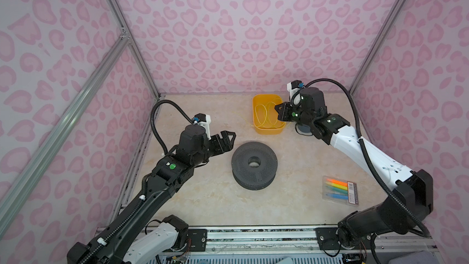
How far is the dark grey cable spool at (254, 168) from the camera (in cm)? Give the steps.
Edges: (254, 145), (254, 190)
True span ≈ 19.0 cm
Apparent span = 190 - 145 = 45 px
Focal length ≈ 200 px
Distance from the camera = focal length × true span / apparent span = 200 × 19.0 / 45 = 84.4 cm
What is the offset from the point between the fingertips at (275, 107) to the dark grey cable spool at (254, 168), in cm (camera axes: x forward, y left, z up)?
5.5, 8.0, -25.6
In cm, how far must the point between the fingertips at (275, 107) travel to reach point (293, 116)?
13.0
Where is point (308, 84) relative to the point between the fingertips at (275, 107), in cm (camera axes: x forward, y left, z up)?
-10.9, -9.7, 7.5
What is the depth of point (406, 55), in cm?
86.1
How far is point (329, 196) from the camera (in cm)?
84.5
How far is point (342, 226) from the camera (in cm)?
67.1
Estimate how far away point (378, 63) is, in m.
1.032
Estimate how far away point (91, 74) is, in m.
0.753
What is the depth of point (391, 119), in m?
0.954
